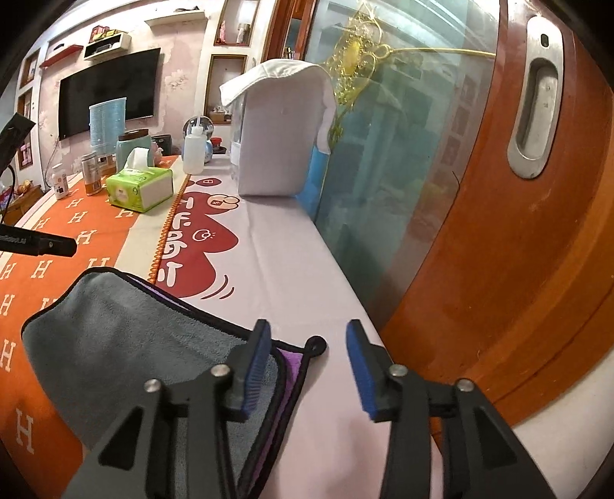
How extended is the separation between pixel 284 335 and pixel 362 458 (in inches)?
5.74

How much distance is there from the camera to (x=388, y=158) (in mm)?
302

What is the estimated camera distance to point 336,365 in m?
0.217

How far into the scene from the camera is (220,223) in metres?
0.378

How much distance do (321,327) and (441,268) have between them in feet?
0.464

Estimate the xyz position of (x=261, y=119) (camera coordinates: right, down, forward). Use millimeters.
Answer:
(-83, -257, 356)

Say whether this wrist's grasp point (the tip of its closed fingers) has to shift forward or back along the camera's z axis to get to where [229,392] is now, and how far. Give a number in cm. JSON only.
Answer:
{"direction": "back", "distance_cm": 6.1}

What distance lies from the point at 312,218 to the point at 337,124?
8.18 inches

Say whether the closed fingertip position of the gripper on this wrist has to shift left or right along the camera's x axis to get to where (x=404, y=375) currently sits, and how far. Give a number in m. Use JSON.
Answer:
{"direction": "right", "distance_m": 0.034}

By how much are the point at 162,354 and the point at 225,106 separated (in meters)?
0.374

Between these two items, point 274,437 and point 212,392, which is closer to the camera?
point 212,392

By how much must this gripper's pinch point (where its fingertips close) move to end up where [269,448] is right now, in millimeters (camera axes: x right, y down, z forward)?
(-31, 105, 8)

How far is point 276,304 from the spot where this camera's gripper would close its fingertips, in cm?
14.2

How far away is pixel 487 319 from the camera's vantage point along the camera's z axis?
141 millimetres

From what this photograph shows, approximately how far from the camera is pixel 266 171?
43.0 centimetres

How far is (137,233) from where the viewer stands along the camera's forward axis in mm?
312

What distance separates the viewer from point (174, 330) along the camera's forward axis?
198 millimetres

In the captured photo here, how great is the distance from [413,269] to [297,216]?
252 mm

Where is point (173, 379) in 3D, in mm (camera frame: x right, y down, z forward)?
(-114, 98, 158)

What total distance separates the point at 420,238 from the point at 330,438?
0.765 feet

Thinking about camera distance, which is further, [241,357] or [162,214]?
[162,214]

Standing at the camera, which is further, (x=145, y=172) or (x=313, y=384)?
(x=145, y=172)

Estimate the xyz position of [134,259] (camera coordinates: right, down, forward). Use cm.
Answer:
(-24.8, -0.7, 27.0)

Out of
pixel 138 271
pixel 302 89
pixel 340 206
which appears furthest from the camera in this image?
pixel 340 206

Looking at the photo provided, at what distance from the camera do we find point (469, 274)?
166 mm

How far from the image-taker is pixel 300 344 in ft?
0.756

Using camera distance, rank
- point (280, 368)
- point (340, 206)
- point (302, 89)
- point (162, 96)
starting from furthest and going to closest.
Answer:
point (162, 96) → point (340, 206) → point (302, 89) → point (280, 368)
